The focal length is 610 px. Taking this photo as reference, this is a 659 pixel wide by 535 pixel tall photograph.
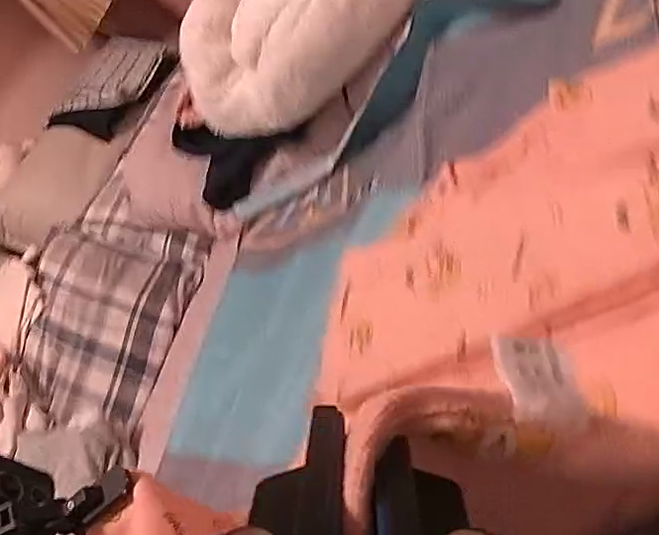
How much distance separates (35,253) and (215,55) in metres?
0.674

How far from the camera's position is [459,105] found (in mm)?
515

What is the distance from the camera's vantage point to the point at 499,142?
0.440 metres

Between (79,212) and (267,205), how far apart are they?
2.259ft

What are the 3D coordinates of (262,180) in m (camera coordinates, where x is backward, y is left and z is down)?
(-0.917, 0.103, -0.132)

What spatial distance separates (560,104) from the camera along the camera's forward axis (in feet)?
1.222

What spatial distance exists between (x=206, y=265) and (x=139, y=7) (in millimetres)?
1048

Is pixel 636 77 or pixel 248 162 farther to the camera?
pixel 248 162

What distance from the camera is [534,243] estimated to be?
13.05 inches

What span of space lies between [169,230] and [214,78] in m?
0.531

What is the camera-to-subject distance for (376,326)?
42.8 centimetres

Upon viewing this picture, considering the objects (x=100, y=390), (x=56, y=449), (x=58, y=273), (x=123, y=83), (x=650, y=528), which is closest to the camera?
(x=650, y=528)

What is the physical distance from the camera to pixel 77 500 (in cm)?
29.5

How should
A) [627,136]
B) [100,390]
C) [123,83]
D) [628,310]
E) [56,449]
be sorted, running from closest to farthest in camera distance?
[628,310], [627,136], [56,449], [100,390], [123,83]

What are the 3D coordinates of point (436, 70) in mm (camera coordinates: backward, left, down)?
(-543, -99, -185)

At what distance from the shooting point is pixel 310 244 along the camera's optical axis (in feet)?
2.287

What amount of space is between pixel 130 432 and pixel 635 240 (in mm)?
893

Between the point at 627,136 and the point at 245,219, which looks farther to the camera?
the point at 245,219

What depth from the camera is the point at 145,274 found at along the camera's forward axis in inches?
43.42

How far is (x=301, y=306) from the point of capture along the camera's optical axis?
2.001ft

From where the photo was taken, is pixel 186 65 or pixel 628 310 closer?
pixel 628 310

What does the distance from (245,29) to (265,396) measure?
407mm

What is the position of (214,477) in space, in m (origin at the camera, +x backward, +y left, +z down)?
(-0.564, 0.114, 0.204)
